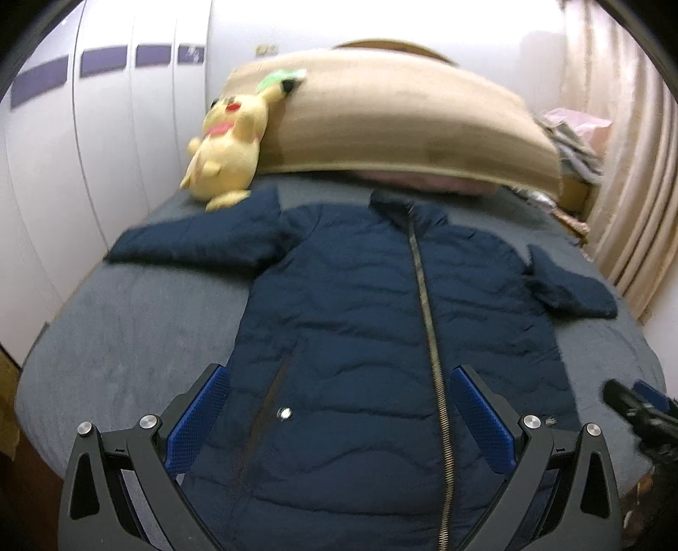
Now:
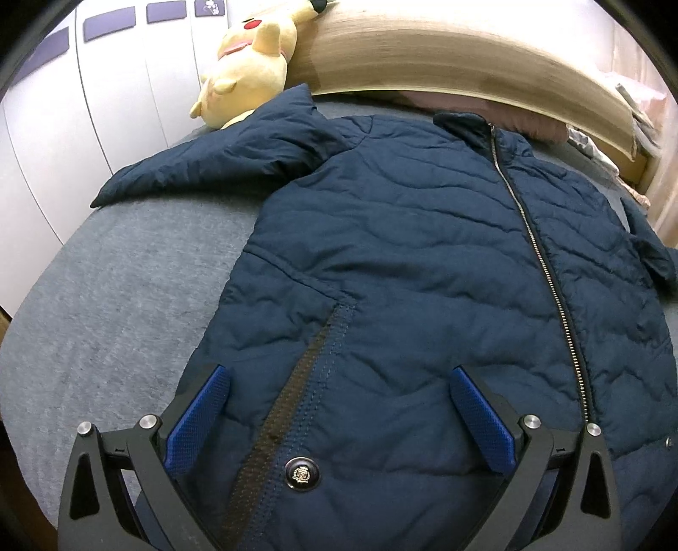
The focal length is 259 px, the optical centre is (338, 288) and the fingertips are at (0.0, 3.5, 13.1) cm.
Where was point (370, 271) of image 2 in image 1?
[312, 326]
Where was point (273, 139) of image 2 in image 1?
[255, 239]
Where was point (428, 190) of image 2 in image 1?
[353, 269]
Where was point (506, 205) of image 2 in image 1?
[407, 274]
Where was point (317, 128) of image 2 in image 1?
[283, 229]
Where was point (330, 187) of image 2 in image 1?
[290, 273]
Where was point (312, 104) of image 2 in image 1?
[280, 207]
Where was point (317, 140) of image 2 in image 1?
[282, 239]
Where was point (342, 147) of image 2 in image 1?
[298, 241]
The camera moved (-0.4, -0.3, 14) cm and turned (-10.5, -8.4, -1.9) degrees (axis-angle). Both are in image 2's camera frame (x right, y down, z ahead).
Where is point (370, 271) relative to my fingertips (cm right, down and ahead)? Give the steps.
Match in image 1: (312, 326)
Lens distortion: too large to triangulate
Depth by eye ~ 13.8 cm
Right of the camera = (x - centre x) * depth / focal length = (370 - 338) * 13.8 / 259 = 1.7 cm
Down from the camera = (y - centre y) * depth / focal length = (271 - 288) * 13.8 / 259 = -0.9 cm
From the fingertips = (right, down, depth) - fingertips = (1.7, -0.9, 13.8) - (0.0, 3.5, 13.1) = (1.7, -4.4, 0.7) cm
Would the fingertips close on that exact spot? no
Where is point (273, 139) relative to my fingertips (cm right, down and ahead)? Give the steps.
Match in image 1: (255, 239)
Lens distortion: too large to triangulate
Depth by eye ~ 19.4 cm
Right of the camera ~ -5.7 cm
Down from the camera ~ -13.1 cm
From the fingertips = (right, down, depth) - fingertips = (-5.7, -13.1, 19.4) - (0.0, 3.5, 13.1) = (-5.7, -16.6, 6.3) cm
Would the fingertips close on that exact spot? no
